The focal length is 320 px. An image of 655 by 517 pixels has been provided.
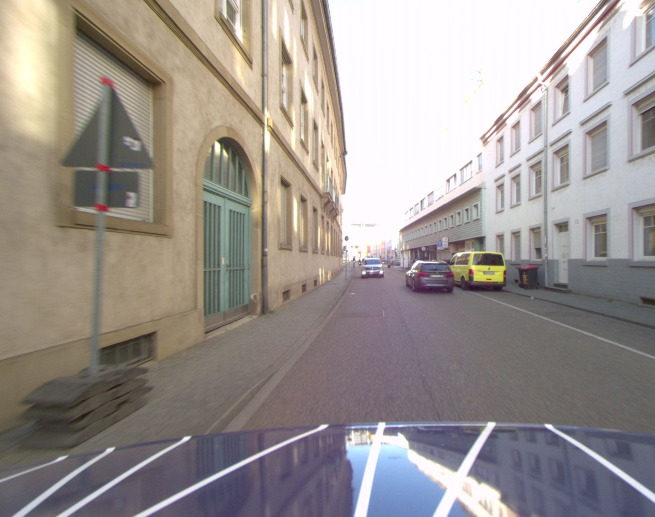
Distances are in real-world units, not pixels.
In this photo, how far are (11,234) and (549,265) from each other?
15747mm

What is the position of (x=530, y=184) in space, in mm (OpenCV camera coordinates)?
(10155, -3699, 14710)

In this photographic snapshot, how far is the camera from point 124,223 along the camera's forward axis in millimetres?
3106

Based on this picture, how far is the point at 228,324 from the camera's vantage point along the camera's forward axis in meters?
7.62

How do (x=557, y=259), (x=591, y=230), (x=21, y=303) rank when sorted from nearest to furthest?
(x=21, y=303) < (x=591, y=230) < (x=557, y=259)

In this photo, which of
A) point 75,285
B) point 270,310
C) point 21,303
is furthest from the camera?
point 270,310

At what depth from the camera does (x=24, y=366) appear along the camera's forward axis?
3371 millimetres

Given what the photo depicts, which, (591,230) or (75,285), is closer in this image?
(75,285)

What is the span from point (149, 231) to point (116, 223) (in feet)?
6.44

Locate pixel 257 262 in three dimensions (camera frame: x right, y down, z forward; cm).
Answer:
(-165, 9, 854)

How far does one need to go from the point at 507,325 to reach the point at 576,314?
11.1 ft

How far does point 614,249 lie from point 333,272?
1767 centimetres

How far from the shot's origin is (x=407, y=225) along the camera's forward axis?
47525mm

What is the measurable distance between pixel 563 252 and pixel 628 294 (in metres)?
4.09

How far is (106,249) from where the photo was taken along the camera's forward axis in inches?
158

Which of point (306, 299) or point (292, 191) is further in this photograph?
point (306, 299)

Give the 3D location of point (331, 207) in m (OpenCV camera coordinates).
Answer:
(0.47, -3.24, 20.92)

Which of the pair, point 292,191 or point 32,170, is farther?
point 292,191

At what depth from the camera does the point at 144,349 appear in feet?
15.9

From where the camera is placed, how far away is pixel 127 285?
451 centimetres

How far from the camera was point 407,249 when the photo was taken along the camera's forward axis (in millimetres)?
52932

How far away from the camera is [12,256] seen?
3.30 m

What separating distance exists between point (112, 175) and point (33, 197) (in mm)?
846
